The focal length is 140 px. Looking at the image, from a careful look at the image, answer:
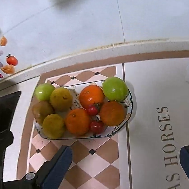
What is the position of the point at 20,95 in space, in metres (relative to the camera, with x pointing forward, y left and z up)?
(0.533, 0.316, 0.004)

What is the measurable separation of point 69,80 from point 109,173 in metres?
0.32

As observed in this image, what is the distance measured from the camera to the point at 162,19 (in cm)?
33.5

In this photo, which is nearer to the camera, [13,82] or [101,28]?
[101,28]

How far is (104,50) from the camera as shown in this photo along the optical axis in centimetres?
44.8

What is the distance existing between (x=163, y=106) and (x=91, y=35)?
0.997 feet

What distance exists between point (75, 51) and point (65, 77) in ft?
0.32

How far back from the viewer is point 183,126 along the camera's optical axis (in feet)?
0.86

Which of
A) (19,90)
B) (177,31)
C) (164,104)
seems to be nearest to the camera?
(164,104)

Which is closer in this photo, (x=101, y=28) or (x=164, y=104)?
(x=164, y=104)

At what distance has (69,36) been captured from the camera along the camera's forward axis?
423 millimetres

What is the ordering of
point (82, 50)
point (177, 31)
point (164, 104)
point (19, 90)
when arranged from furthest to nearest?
1. point (19, 90)
2. point (82, 50)
3. point (177, 31)
4. point (164, 104)

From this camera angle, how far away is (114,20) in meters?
0.37

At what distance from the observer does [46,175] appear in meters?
0.08

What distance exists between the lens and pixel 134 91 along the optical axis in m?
0.36

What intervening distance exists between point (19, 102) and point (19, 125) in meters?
0.11

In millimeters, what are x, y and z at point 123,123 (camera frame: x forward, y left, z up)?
(294, -62, -63)

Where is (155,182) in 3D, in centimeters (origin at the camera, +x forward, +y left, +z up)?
(21.9, -11.6, -17.9)

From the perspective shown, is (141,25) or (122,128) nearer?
(122,128)

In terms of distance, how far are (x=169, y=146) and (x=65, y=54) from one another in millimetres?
438

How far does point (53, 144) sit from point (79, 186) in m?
0.13

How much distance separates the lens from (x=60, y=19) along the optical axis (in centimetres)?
37.3

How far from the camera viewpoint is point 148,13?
33.1 cm
